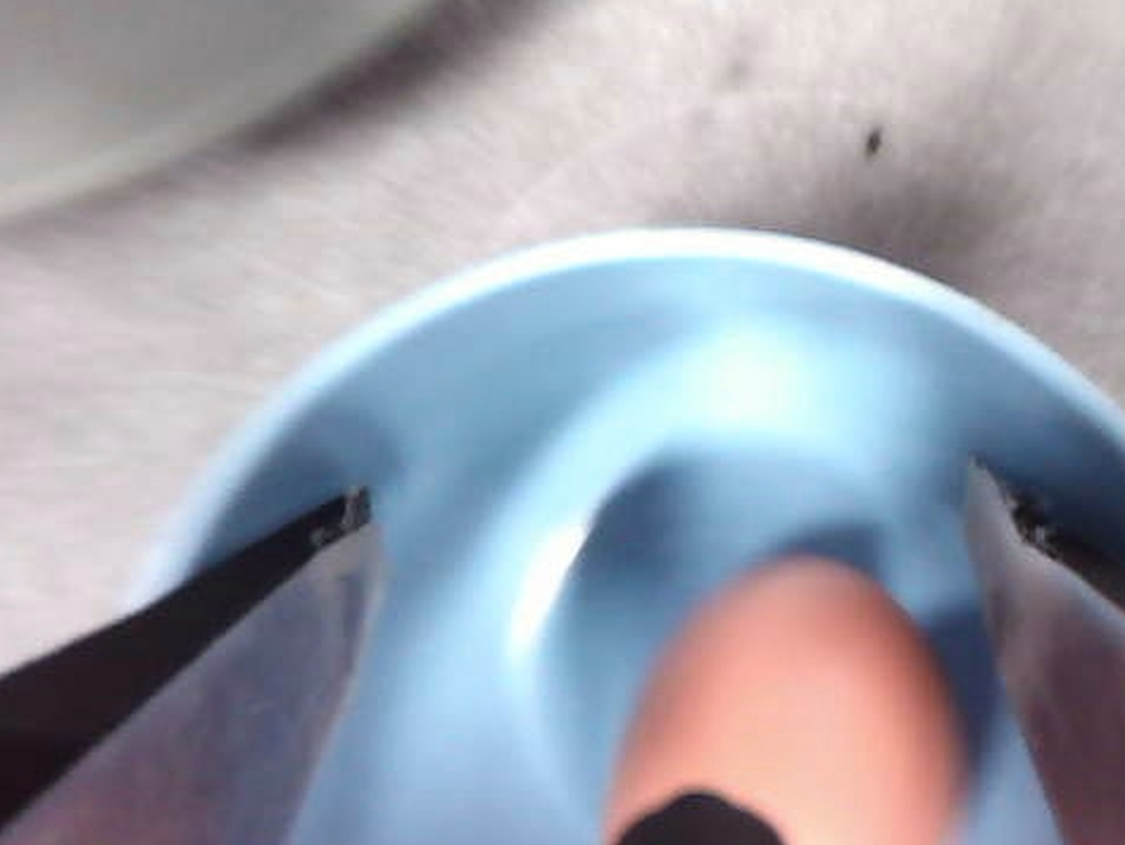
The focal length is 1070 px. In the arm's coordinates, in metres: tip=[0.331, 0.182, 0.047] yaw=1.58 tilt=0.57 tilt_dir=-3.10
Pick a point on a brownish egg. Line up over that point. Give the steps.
Brownish egg: at (797, 722)
Spot straight below the gripper: (683, 519)
Gap right in the image: about 0.013 m
Gap up in the image: about -0.022 m
Image right, in the arm's axes = (cos(yaw), sin(yaw)) = (cos(1.58), sin(1.58)) = (-0.009, 1.000)
Image up, in the arm's axes = (-sin(yaw), cos(yaw)) = (-1.000, -0.009)
Move = gap right * image right + gap up * image up = 0.013 * (-0.009, 1.000) + (-0.022) * (-1.000, -0.009) = (0.022, 0.013) m
New position = tip + move = (0.331, 0.182) + (0.022, 0.013) = (0.353, 0.195) m
Distance to move = sqrt(0.022^2 + 0.013^2) = 0.026 m
Lined up to begin with (within 0.02 m)? 0.026 >= 0.02, so no
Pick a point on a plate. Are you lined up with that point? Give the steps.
Plate: at (450, 458)
Spot straight below the gripper: (683, 519)
Gap right in the image: about -0.030 m
Gap up in the image: about 0.007 m
Image right, in the arm's axes = (cos(yaw), sin(yaw)) = (cos(1.58), sin(1.58)) = (-0.009, 1.000)
Image up, in the arm's axes = (-sin(yaw), cos(yaw)) = (-1.000, -0.009)
Move = gap right * image right + gap up * image up = -0.030 * (-0.009, 1.000) + 0.007 * (-1.000, -0.009) = (-0.007, -0.030) m
New position = tip + move = (0.331, 0.182) + (-0.007, -0.030) = (0.324, 0.152) m
Distance to move = sqrt((-0.007)^2 + (-0.030)^2) = 0.031 m
Lined up (within 0.02 m)? 0.031 >= 0.02, so no
